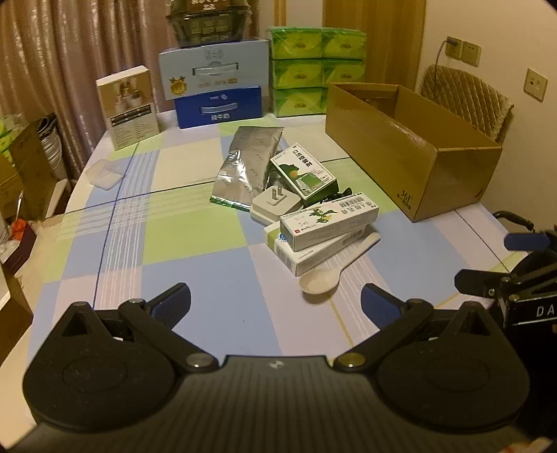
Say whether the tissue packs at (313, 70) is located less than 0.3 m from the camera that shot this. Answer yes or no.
no
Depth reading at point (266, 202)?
approx. 0.376 m
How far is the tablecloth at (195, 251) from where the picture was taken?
approx. 0.349 m
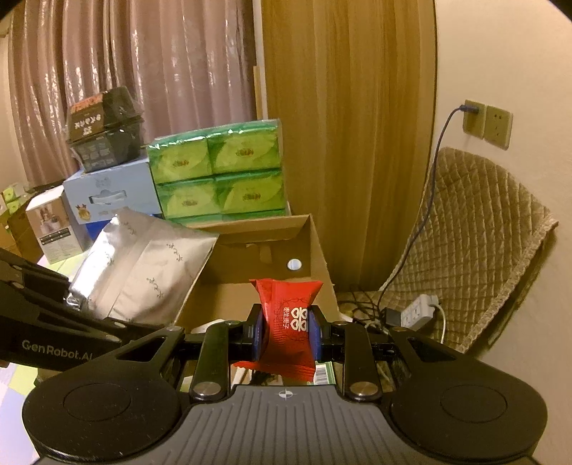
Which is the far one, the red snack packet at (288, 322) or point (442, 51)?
point (442, 51)
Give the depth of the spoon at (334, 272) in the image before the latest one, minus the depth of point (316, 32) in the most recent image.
-0.198 m
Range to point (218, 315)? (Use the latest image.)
approx. 0.433 m
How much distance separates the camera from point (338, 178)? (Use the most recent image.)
approx. 0.762 m
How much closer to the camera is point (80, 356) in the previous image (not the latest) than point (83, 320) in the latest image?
0.049 m
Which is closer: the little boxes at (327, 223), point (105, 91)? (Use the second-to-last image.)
the little boxes at (327, 223)
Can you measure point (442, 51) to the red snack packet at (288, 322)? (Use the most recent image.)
approx. 0.858 m
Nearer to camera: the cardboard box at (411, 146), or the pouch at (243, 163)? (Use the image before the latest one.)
the cardboard box
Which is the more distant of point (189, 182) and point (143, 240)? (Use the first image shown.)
point (189, 182)
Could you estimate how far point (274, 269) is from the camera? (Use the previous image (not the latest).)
approx. 0.326 m
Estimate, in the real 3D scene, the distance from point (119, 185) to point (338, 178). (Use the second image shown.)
approx. 0.590 m
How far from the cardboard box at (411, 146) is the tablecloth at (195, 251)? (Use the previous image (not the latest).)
approx. 0.345 m
